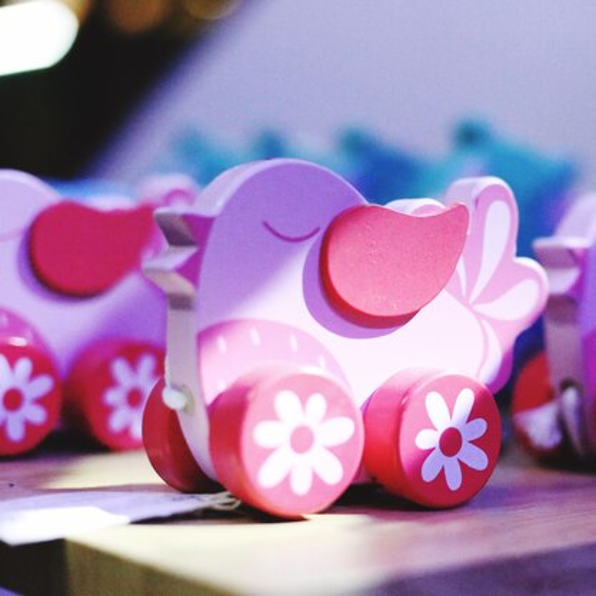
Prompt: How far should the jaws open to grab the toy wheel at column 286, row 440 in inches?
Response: That'd be about 1.6 inches.

